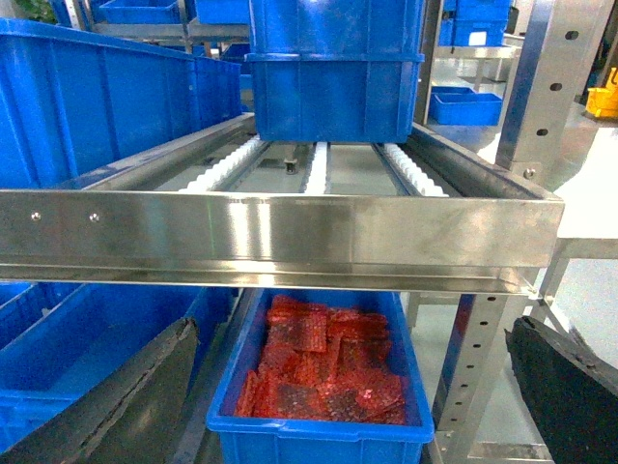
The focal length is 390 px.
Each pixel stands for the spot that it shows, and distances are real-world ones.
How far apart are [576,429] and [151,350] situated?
9.0 centimetres

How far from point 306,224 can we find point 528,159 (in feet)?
0.955

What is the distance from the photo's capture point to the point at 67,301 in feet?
2.982

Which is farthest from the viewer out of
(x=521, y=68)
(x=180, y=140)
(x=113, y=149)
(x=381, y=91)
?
(x=381, y=91)

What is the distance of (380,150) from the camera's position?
2.740ft

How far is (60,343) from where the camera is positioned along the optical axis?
34.91 inches

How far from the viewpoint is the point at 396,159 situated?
2.219 ft

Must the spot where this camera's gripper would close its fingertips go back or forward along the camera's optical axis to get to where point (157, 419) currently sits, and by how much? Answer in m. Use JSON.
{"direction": "back", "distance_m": 0.022}

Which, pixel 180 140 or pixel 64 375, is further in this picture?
pixel 64 375

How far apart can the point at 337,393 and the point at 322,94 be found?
593mm

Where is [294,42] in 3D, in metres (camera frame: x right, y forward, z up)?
(-0.044, 0.754, 0.387)

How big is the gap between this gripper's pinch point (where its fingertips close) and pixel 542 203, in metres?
0.316

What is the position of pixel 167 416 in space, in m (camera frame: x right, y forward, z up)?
(-0.033, 0.085, -0.039)

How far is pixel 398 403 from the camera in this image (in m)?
0.722

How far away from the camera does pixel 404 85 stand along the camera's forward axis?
2.503 feet

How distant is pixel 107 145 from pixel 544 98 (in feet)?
1.750

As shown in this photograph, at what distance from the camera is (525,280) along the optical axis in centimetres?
38.4

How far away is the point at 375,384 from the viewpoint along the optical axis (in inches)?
29.64

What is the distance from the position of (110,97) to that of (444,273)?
0.465 meters

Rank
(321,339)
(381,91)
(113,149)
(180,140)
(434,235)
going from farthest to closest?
(321,339), (381,91), (180,140), (113,149), (434,235)

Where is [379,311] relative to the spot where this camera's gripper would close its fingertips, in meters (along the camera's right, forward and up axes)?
(0.155, 0.920, -0.165)

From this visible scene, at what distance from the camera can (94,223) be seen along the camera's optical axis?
0.367 metres

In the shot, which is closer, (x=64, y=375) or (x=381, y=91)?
(x=381, y=91)

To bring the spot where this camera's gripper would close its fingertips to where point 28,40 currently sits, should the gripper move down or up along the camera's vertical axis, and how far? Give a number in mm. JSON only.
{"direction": "up", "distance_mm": 214}

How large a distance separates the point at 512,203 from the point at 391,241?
112mm

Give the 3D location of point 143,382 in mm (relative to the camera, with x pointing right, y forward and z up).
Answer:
(-33, 74, -27)

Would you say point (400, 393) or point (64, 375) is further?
point (64, 375)
